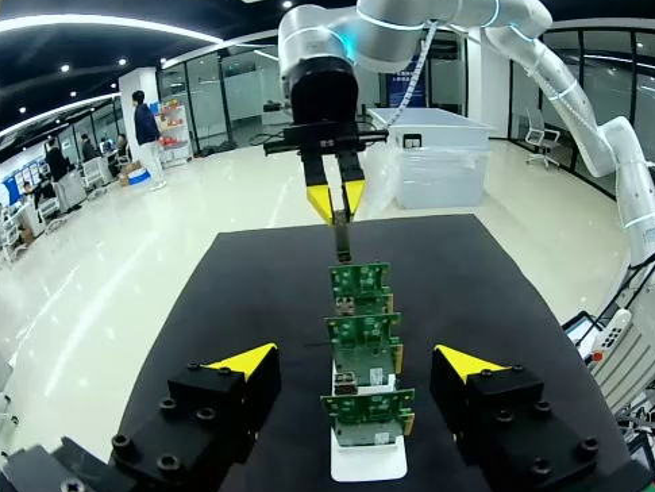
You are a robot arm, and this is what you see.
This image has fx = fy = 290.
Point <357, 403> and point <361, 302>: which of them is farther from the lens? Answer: Point <361, 302>
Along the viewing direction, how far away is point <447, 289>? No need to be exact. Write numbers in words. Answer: Forty-seven centimetres
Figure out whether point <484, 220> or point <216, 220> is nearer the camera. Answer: Point <484, 220>
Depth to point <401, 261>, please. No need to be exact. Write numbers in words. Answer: Fifty-six centimetres
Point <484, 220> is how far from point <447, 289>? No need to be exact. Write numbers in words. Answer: Two hundred fourteen centimetres
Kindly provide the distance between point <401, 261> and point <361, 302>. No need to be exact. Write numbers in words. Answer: Twenty-seven centimetres
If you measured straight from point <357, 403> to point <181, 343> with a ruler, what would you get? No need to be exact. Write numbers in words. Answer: Thirty-six centimetres
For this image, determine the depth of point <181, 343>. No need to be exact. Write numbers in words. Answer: Forty-two centimetres
